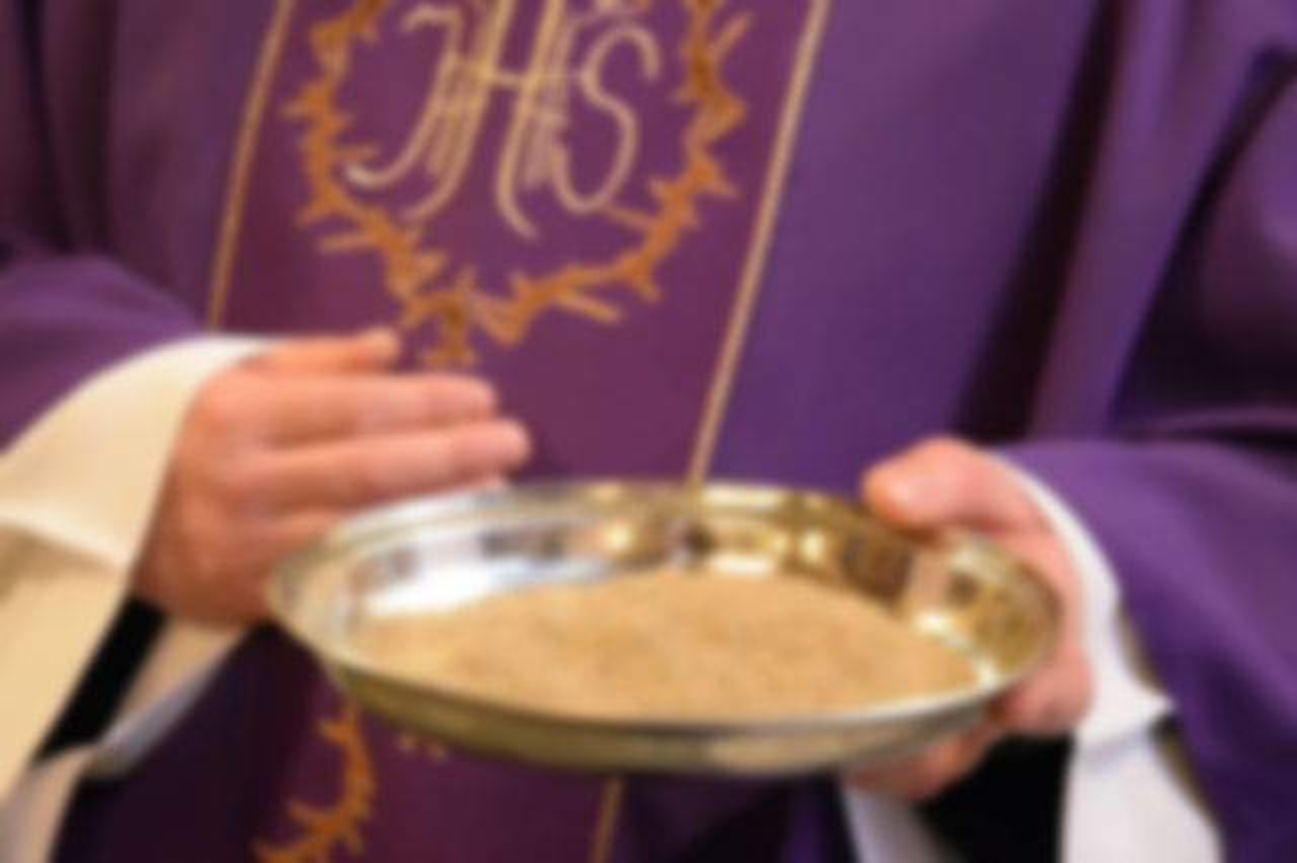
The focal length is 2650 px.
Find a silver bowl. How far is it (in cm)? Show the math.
Pixel: (635, 543)
Endpoints: (270, 592), (1054, 629)
Apparent span = √((1054 - 270)² + (629 - 592)²) = 785 px
Actual span ≈ 22.5 cm
Depth = focal length · actual span / apparent span = 2650 · 22.5 / 785 = 76.0 cm
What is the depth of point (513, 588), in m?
0.777
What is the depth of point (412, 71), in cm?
96.7
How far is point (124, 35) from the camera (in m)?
1.010
